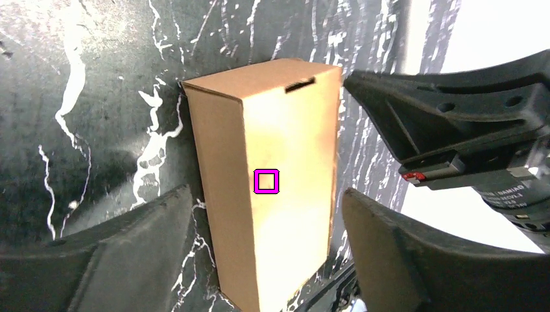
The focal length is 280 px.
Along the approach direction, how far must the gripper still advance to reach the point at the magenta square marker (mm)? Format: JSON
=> {"result_mm": 11}
